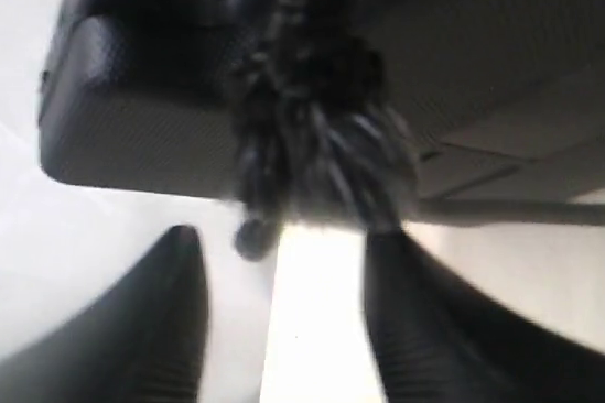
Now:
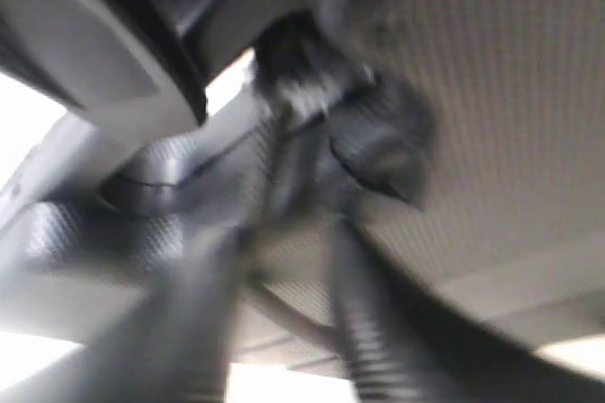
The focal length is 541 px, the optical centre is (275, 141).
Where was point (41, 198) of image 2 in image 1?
[88, 11]
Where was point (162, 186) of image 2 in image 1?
out of view
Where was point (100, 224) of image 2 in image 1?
[161, 37]
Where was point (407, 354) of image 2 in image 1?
on the gripper
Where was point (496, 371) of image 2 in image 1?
on the gripper
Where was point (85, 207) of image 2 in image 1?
[140, 17]
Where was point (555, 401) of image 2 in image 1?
on the gripper
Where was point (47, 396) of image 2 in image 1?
on the gripper
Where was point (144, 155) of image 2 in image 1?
out of view
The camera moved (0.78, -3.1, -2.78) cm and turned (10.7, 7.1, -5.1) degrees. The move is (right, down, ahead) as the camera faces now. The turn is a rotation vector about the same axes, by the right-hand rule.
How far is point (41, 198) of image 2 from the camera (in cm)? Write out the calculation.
Match in image 1: (88, 11)
Lens distortion: small
Without the rotation = (88, 11) rotated by (-10.7, -7.1, 5.1) degrees = (25, 91)
Shift in y = 91 - 198 = -107 px
Pixels from centre = 91 - 141 = -50 px
Depth = (focal length * move down - pixels from centre * move ahead) / shift = (541 * (-3.1) - (-50) * (-2.78)) / (-107) = (-1677.1 - 139) / (-107) = -1816.1 / (-107) = 17.0 cm
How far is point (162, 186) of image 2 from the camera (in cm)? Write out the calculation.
Match in image 1: out of view, so can't triangulate
Depth by eye ~ 18.5 cm
